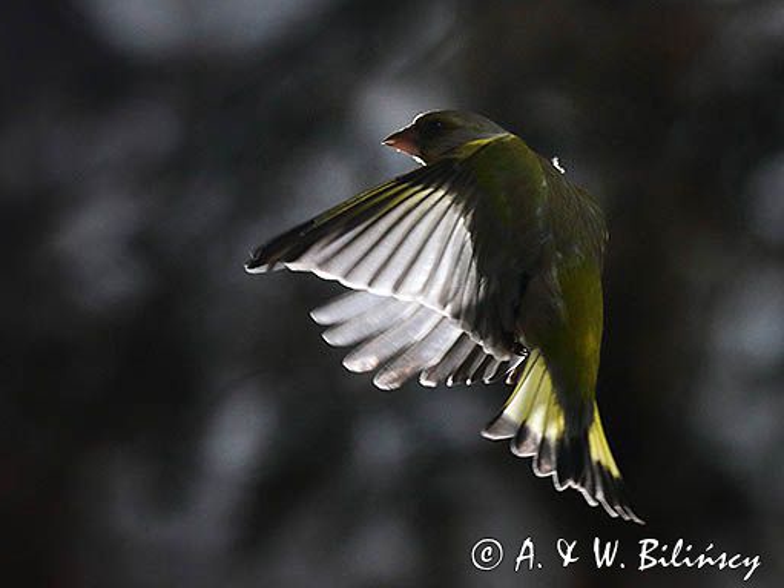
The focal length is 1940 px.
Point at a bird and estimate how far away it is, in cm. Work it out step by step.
Location: (474, 289)
Opposite edges: (385, 138), (640, 522)
Size in pixels = sqrt((640 - 385)**2 + (522 - 138)**2) = 461 px
Real size ~ 14.0 cm
Depth = focal length * real size / size in pixels = 1940 * 14.0 / 461 = 58.9 cm
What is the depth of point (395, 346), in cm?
60.1
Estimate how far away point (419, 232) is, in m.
0.57
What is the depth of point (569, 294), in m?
0.60
